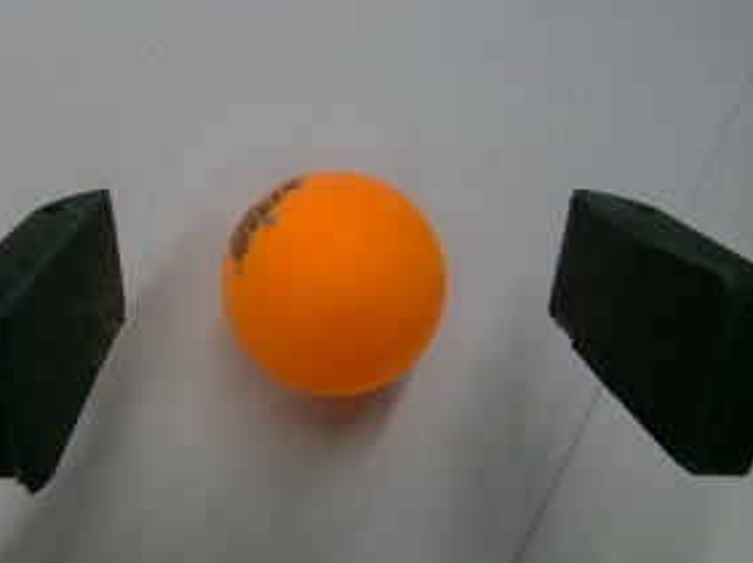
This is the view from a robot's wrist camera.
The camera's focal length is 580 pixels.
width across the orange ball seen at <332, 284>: 3.7 centimeters
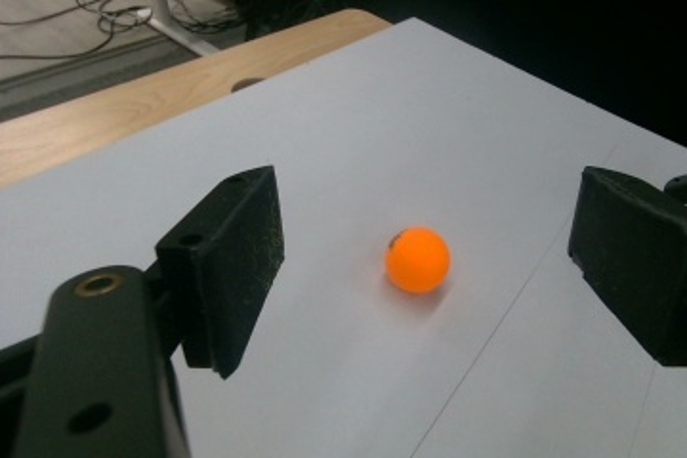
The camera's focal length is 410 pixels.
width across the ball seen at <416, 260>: 4.0 centimeters
